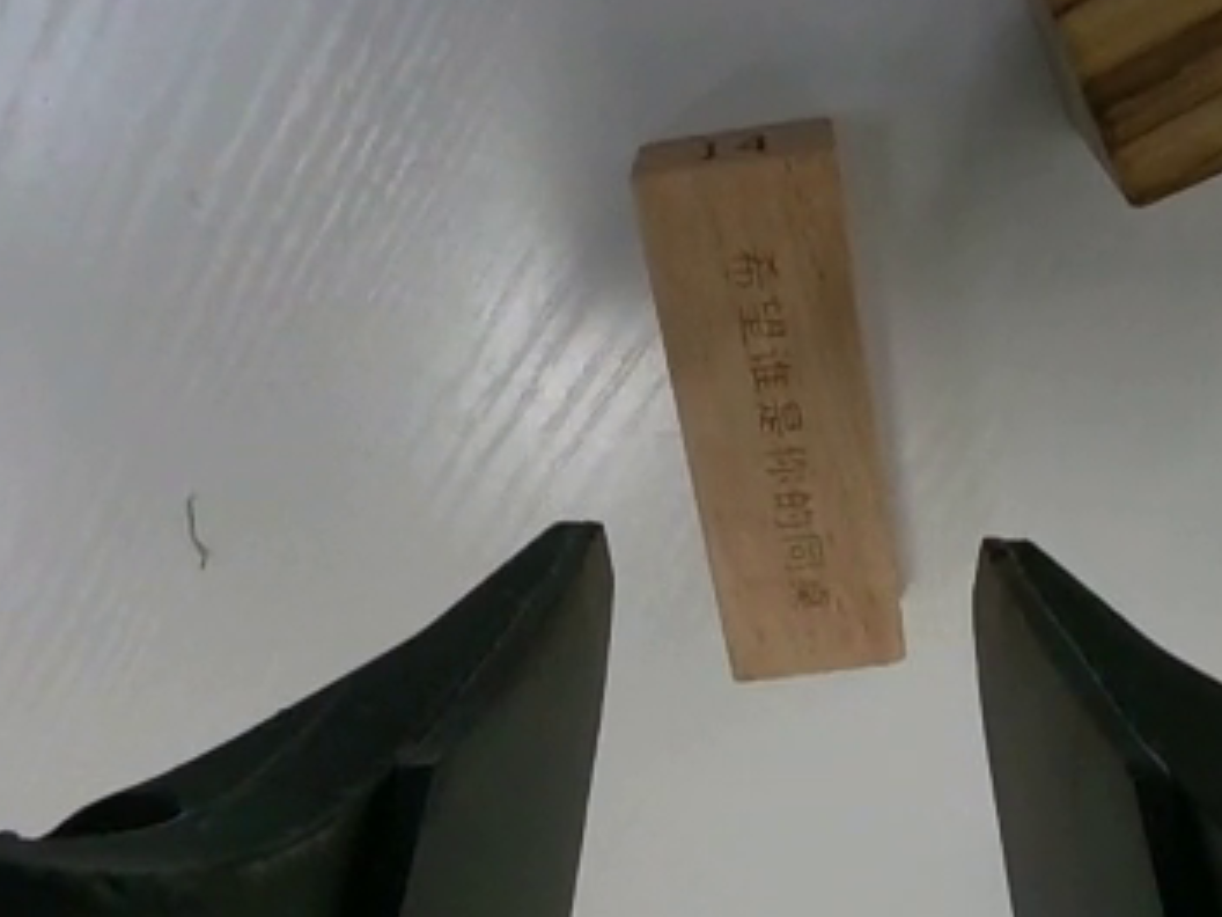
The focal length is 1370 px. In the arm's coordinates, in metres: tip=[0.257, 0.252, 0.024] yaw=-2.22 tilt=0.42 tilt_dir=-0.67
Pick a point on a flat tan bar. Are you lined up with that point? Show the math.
Flat tan bar: at (772, 397)
Where the gripper would land: (776, 453)
Offset right in the picture: about 0.000 m
Offset up in the picture: about 0.009 m
Picture right, in the arm's axes = (cos(yaw), sin(yaw)) = (cos(-2.22), sin(-2.22)) = (-0.605, -0.797)
Picture up, in the arm's axes = (-sin(yaw), cos(yaw)) = (0.797, -0.605)
Move = offset right * picture right + offset up * picture up = 0.000 * (-0.605, -0.797) + 0.009 * (0.797, -0.605) = (0.007, -0.005) m
Target = tip + move = (0.257, 0.252) + (0.007, -0.005) = (0.264, 0.247) m
Length of the move = sqrt(0.007^2 + (-0.005)^2) = 0.009 m
Lined up (within 0.02 m)? 0.009 < 0.02, so yes
